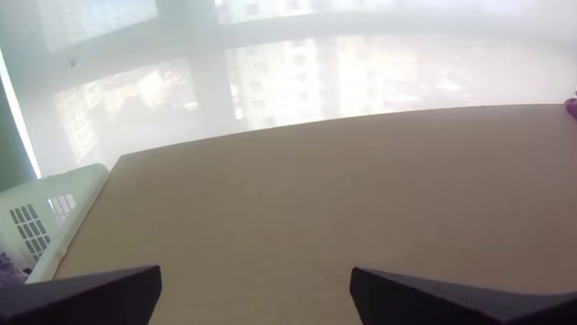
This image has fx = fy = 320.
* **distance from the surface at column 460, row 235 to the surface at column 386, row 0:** 65.1 centimeters.
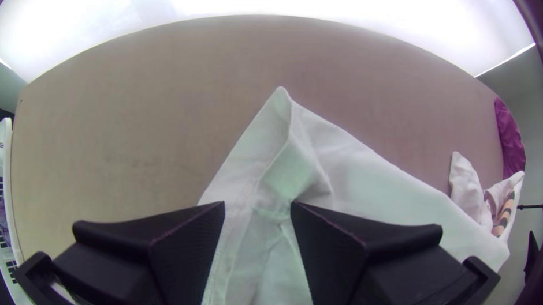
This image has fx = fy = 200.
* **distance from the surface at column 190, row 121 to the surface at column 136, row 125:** 5.0 centimeters.
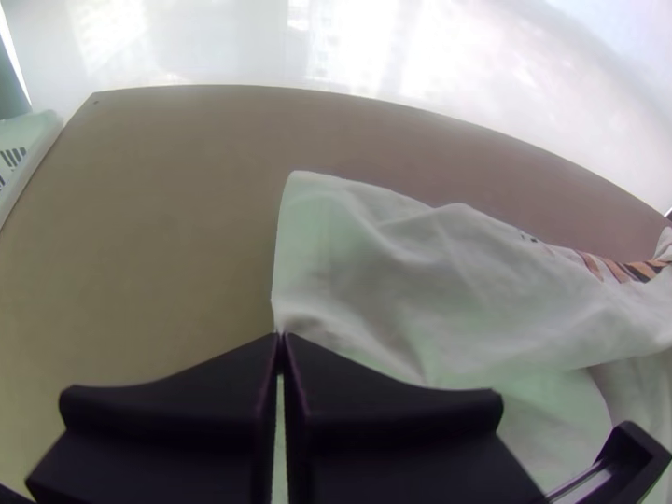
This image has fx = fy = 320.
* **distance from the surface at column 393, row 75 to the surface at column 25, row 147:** 59.3 centimeters.
